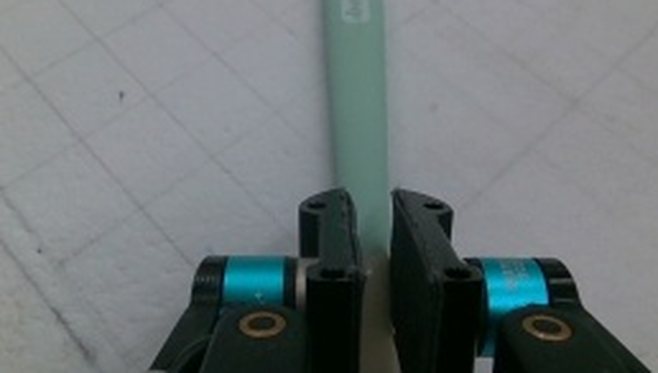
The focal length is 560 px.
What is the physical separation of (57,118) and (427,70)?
0.303 feet

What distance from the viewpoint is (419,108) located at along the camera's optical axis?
14.0cm

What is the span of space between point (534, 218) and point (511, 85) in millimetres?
39

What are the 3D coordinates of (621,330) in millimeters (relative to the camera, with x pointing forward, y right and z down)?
(114, 60, 30)

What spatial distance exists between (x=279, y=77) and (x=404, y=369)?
8.2 centimetres

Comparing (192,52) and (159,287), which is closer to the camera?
(159,287)

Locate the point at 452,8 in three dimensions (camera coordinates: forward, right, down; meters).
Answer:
(0.158, 0.035, -0.050)

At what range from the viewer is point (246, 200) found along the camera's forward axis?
123 mm

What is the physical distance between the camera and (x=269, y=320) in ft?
0.226

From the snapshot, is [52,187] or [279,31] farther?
[279,31]

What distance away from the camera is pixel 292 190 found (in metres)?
0.125

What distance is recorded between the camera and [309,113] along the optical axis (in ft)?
0.447

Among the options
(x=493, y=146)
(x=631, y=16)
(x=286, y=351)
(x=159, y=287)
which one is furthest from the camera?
(x=631, y=16)

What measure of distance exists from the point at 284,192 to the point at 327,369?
5.6 centimetres

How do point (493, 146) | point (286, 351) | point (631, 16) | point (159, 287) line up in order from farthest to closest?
1. point (631, 16)
2. point (493, 146)
3. point (159, 287)
4. point (286, 351)

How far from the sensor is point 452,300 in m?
0.074

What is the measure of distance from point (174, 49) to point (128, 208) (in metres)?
0.046

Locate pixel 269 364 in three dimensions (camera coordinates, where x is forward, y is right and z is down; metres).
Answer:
(0.061, -0.007, 0.020)

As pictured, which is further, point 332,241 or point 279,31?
point 279,31

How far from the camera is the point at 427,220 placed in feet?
0.294

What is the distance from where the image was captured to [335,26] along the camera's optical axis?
0.481ft

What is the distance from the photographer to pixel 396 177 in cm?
12.5

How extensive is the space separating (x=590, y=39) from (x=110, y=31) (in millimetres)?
130
